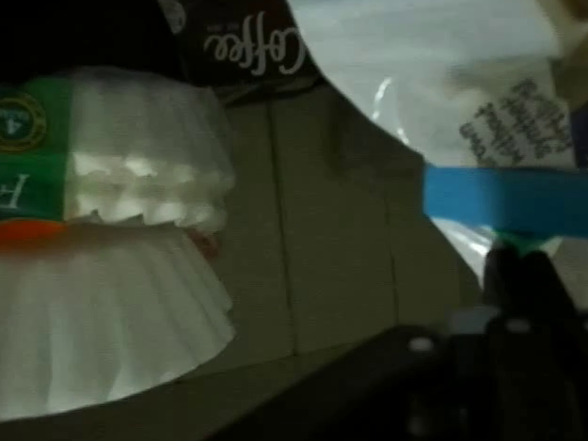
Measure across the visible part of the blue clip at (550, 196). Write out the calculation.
Physical size ≈ 1.5 cm
Edge pixels: (546, 235), (554, 170)
Size in pixels = √((554 - 546)² + (235 - 170)²) = 65 px
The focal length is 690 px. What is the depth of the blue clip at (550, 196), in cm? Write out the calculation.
Distance = focal length · physical size / size in pixels = 690 · 1.5 / 65 = 15.9 cm
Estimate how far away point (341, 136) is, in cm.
46.3
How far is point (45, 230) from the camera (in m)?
0.20
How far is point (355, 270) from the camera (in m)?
0.49
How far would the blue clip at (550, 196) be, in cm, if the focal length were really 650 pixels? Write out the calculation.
Distance = focal length · physical size / size in pixels = 650 · 1.5 / 65 = 15.0 cm
